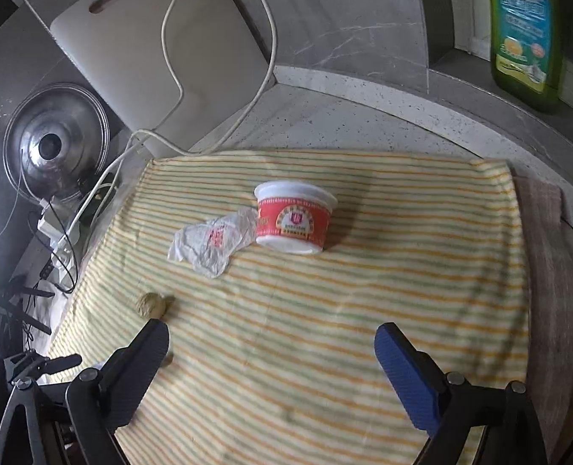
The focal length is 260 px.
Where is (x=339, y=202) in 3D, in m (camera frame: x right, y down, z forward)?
(0.053, -0.030, 0.257)

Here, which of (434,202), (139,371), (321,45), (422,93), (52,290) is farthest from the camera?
(52,290)

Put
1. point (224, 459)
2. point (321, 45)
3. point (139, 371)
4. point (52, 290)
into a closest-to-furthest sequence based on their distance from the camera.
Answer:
point (139, 371)
point (224, 459)
point (321, 45)
point (52, 290)

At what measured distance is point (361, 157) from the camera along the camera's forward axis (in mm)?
275

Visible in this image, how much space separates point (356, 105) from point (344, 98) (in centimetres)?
3.1

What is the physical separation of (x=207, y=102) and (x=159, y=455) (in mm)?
503

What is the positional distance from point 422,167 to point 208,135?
0.35m

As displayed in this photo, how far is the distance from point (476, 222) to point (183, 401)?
0.31 meters

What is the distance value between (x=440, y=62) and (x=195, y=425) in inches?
18.33

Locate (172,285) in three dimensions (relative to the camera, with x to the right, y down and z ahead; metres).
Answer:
(-0.126, 0.059, 0.267)

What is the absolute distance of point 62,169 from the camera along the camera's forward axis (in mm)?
433

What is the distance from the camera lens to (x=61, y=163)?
42.2 centimetres

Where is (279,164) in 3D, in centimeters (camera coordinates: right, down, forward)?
(-0.7, -8.1, 30.7)

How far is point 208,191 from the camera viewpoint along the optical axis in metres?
0.33

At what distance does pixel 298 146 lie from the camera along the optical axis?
0.34 metres

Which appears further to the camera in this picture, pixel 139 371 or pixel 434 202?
pixel 434 202

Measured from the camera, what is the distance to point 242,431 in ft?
0.52

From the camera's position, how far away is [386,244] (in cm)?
21.4

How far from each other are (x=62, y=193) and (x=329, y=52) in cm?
65.5

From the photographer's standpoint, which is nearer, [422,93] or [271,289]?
[271,289]

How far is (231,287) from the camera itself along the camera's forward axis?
9.58 inches

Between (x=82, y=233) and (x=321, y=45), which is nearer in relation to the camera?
(x=321, y=45)

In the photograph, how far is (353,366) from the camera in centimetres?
16.5
